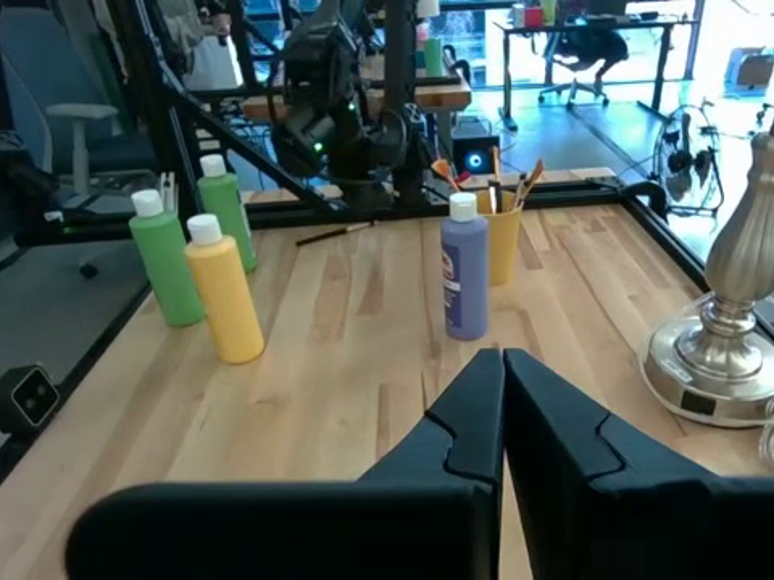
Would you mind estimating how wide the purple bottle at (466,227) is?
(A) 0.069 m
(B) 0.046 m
B
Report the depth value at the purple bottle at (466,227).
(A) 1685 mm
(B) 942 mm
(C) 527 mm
C
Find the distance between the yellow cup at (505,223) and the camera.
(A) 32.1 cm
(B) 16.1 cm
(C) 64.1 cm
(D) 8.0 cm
C
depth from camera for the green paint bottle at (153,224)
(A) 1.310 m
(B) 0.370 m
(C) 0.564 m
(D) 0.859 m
C
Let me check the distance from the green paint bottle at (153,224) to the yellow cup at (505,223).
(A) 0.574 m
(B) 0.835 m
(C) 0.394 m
C
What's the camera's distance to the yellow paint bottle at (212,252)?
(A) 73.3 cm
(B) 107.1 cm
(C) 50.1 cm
C
